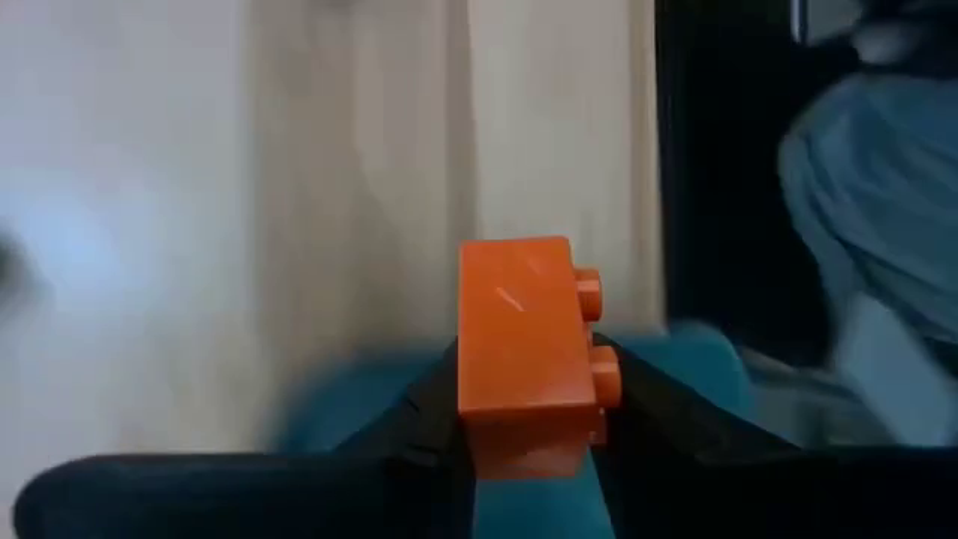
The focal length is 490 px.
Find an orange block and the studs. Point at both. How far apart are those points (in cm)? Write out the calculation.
Orange block: at (523, 352), depth: about 7.7 cm
Studs: at (589, 292), depth: about 8.7 cm
Gap in the image plane: about 1.6 cm
Depth gap = 8.7 - 7.7 = 1.0 cm
Distance = sqrt(gap in the image plane^2 + depth gap^2) = sqrt(1.6^2 + 1.0^2) = 1.9 cm
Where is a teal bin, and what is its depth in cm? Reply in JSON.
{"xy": [704, 373], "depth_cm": 22.0}
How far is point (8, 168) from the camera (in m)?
0.168
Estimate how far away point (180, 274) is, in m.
0.191
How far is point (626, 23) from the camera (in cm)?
28.7
